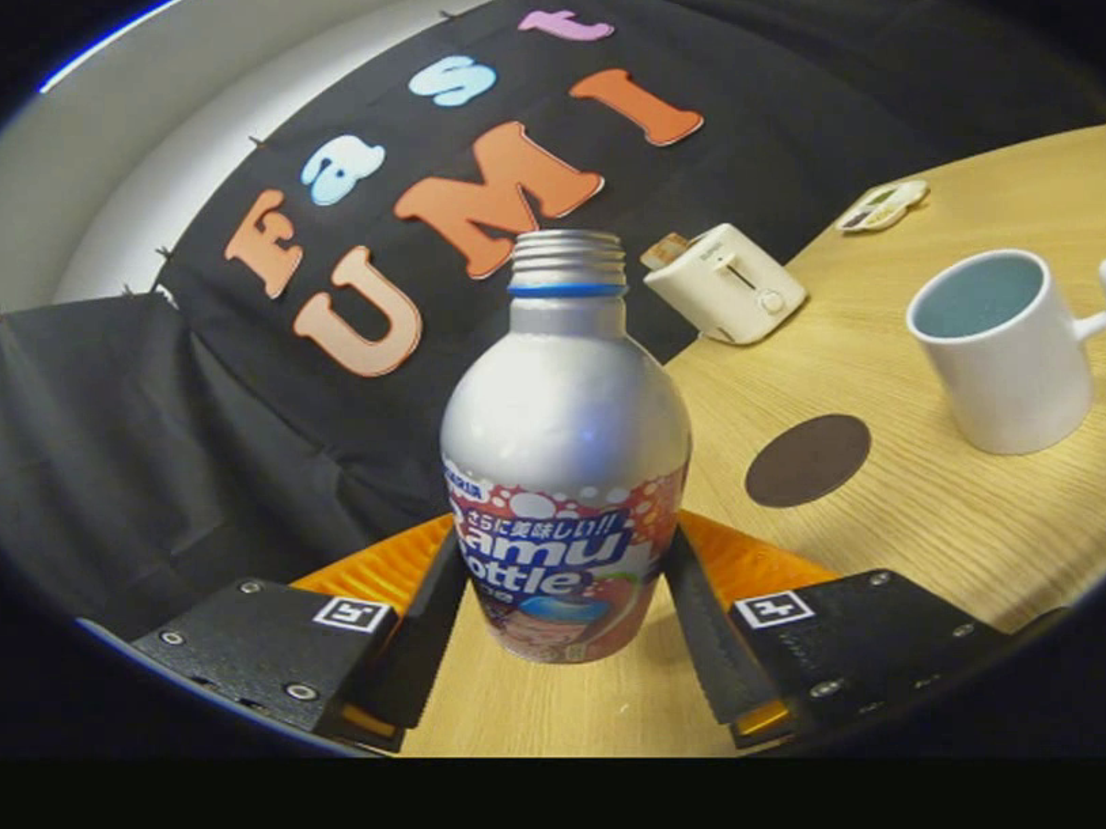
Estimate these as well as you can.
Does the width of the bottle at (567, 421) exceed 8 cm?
no
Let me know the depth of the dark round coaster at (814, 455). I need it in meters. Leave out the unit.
0.252
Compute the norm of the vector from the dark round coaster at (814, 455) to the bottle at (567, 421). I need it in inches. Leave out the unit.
9.4
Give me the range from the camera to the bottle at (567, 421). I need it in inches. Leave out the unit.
3.7
